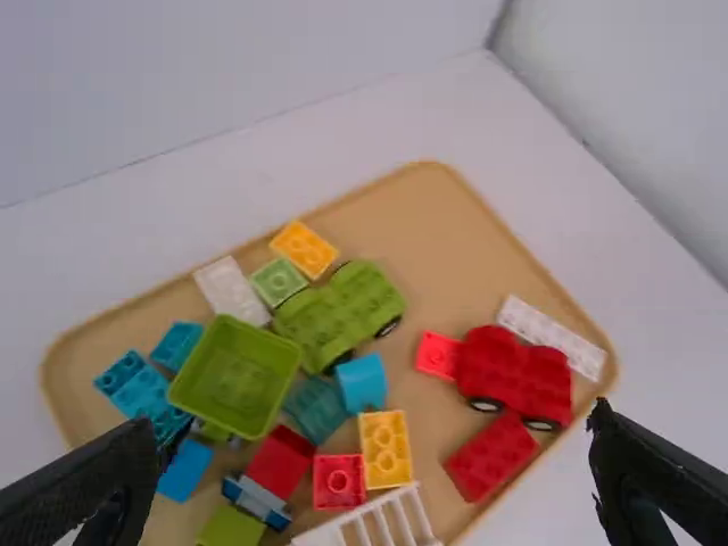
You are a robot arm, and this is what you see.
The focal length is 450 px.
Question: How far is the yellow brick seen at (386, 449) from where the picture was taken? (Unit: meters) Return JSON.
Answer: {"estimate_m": 0.297}

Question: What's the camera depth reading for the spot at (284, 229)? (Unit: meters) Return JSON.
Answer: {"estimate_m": 0.357}

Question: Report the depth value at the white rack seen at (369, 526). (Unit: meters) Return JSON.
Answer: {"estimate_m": 0.278}

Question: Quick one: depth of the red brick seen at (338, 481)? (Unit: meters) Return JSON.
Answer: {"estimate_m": 0.282}

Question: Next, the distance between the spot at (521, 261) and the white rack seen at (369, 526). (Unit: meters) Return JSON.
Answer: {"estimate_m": 0.260}

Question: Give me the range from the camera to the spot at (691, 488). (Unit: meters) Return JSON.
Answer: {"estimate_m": 0.066}

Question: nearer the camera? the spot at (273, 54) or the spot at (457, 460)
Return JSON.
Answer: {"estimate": "spot at (457, 460)"}

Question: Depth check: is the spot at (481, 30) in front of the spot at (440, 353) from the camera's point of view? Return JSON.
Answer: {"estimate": false}

